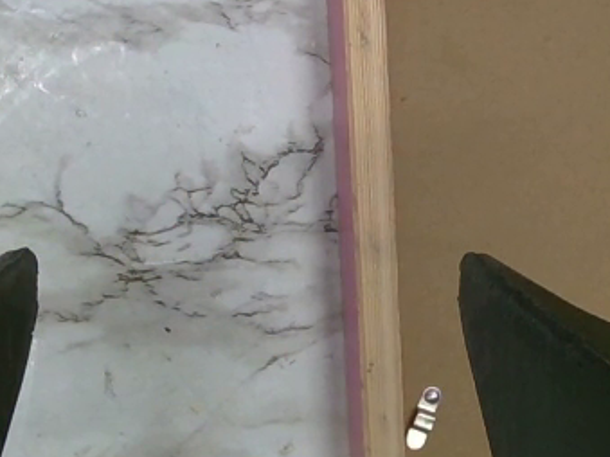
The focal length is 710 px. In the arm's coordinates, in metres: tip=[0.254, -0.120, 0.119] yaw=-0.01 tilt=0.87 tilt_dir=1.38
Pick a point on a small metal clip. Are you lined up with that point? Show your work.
Small metal clip: pixel (423, 421)
Going straight down, the gripper lands at: (200, 224)
Offset right in the picture ≈ 0.084 m
Offset up in the picture ≈ -0.077 m
Picture right, in the arm's axes = (cos(yaw), sin(yaw)) = (cos(-0.01), sin(-0.01)) = (1.000, -0.010)
Picture up, in the arm's axes = (-sin(yaw), cos(yaw)) = (0.010, 1.000)
Move = offset right * picture right + offset up * picture up = 0.084 * (1.000, -0.010) + (-0.077) * (0.010, 1.000) = (0.083, -0.078) m
Goal = tip + move = (0.254, -0.120) + (0.083, -0.078) = (0.337, -0.198) m
Length of the move = sqrt(0.083^2 + (-0.078)^2) = 0.114 m
Lined up (within 0.02 m)? 0.114 >= 0.02, so no
